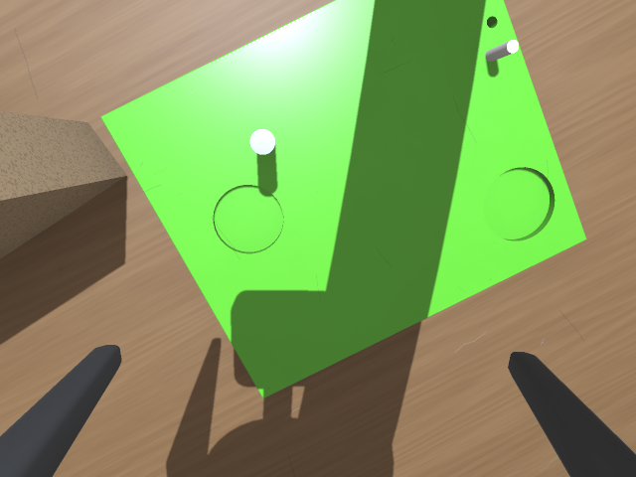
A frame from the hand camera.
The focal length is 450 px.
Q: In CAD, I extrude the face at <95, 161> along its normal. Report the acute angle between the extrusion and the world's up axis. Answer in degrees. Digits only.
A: 90
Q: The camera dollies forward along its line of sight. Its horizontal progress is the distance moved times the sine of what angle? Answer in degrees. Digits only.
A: 13
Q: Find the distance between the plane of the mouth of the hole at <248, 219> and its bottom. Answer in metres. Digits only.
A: 0.004
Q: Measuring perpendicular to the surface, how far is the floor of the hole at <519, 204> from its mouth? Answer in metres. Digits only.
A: 0.005
